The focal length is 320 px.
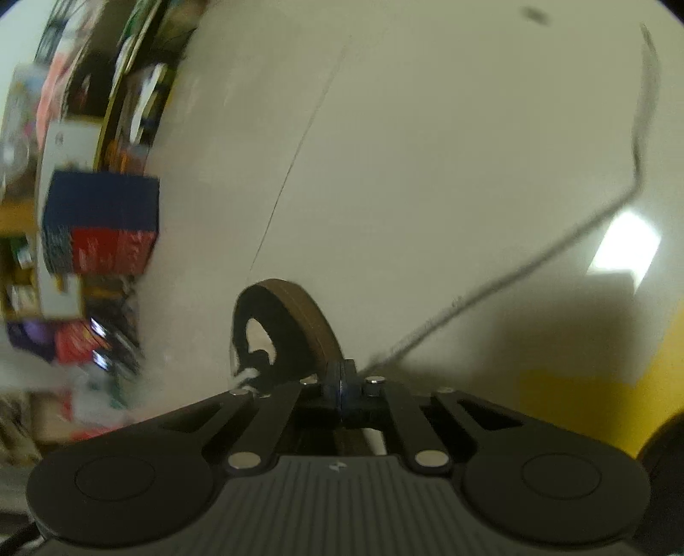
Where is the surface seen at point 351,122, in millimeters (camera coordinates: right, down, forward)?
(11, -126, 216)

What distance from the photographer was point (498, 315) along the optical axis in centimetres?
14.3

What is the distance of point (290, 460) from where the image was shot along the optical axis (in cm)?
5.8

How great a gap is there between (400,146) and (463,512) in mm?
194

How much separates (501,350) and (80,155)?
44.85 inches

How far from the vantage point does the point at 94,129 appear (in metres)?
0.675

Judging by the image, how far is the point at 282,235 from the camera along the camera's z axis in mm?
272

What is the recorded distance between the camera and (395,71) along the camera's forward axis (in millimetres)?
185

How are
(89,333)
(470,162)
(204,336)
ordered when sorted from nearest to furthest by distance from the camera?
(470,162)
(204,336)
(89,333)

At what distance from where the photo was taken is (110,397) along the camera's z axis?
1353mm

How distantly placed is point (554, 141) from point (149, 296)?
0.809 meters

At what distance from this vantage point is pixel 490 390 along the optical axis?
143 mm

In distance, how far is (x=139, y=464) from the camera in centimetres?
4.6

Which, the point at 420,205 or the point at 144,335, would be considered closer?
the point at 420,205

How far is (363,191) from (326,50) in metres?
0.165

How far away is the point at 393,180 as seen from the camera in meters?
0.189

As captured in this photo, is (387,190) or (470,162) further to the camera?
(387,190)

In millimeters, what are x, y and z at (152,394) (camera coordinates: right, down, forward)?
(-485, 276, 706)

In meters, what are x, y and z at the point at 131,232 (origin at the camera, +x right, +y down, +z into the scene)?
(-0.454, -0.128, 0.587)

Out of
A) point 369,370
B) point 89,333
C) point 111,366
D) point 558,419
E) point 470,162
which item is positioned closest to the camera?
point 558,419

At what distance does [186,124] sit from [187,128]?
0.085 ft

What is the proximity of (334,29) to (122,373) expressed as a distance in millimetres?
1130
